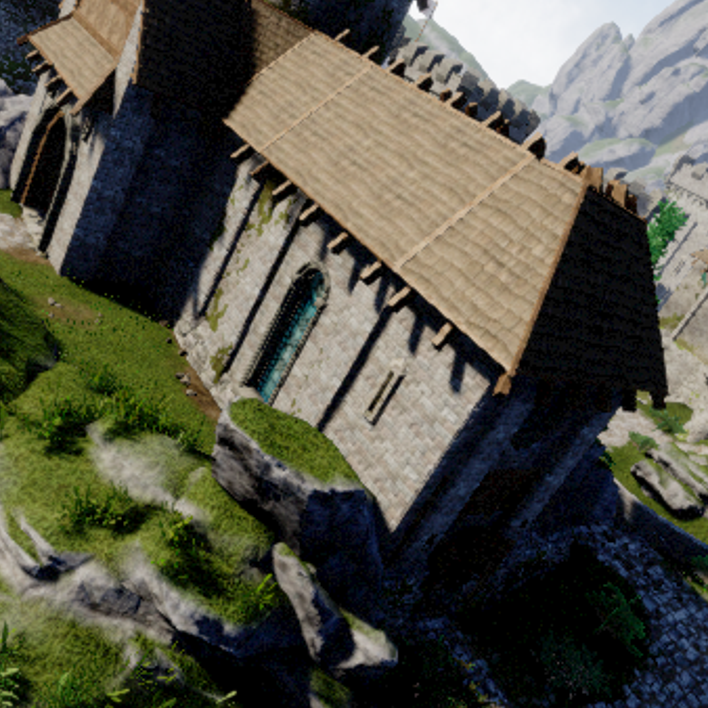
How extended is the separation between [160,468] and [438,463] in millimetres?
5194

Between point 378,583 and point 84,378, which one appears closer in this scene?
point 378,583

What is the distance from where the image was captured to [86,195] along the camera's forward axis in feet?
60.3

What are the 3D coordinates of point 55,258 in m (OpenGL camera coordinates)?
(-8.56, 2.75, -19.50)

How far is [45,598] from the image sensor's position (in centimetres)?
1081

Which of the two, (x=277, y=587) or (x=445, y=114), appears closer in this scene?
(x=277, y=587)

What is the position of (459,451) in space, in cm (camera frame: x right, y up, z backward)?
(208, -190, -1308)

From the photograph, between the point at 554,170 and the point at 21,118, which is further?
the point at 21,118

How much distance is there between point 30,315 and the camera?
624 inches

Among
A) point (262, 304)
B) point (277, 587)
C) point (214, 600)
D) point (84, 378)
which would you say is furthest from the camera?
point (262, 304)

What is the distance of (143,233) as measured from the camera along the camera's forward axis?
20.2 metres

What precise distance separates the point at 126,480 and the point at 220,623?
3077mm

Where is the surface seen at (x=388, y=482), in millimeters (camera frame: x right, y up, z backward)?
(724, -2644, -13800)

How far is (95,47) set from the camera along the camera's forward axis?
1872 centimetres

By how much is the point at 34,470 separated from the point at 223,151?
11104mm

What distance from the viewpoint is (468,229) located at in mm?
13383

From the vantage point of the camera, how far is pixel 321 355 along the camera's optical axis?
1533 cm

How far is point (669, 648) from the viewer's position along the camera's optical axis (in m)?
19.3

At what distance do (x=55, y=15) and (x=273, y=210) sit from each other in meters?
32.7

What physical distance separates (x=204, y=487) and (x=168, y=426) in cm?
209

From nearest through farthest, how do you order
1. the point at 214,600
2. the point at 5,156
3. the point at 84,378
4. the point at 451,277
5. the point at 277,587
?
the point at 214,600 → the point at 277,587 → the point at 451,277 → the point at 84,378 → the point at 5,156

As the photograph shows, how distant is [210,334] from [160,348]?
141 cm

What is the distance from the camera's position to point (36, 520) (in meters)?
11.0
